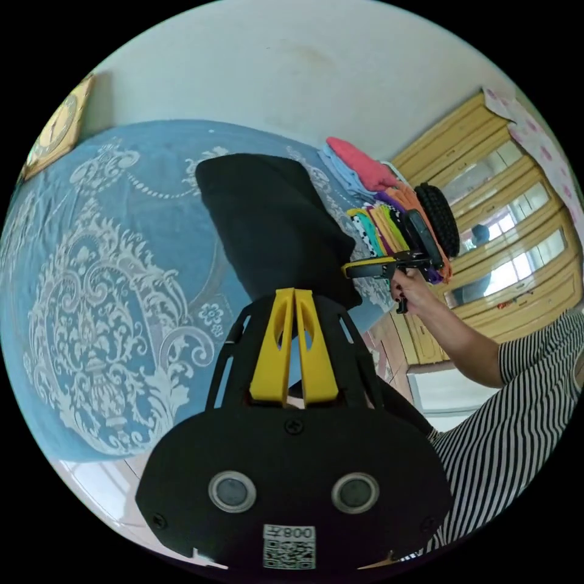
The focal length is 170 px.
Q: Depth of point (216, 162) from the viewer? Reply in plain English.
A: Roughly 30.5 centimeters.
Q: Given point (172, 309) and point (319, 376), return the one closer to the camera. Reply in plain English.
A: Point (319, 376) is nearer.
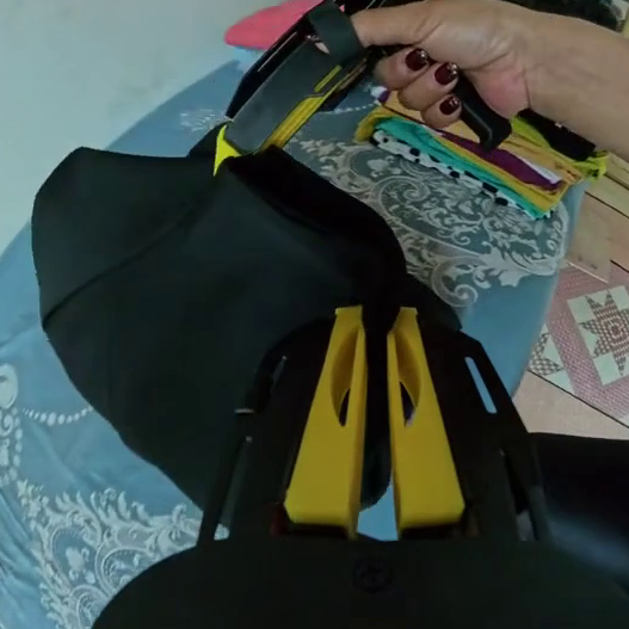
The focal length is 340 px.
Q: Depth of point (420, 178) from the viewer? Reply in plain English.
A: Roughly 55.4 centimeters.
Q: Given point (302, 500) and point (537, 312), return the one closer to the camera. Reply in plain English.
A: Point (302, 500) is nearer.
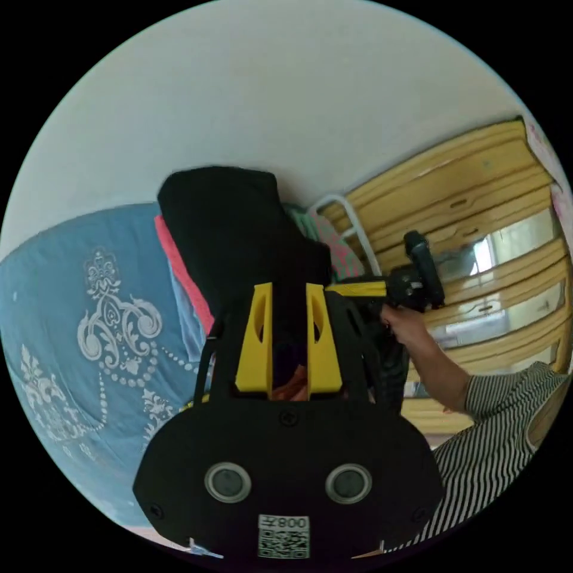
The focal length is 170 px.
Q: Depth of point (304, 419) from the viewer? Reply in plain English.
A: Roughly 4.6 centimeters.
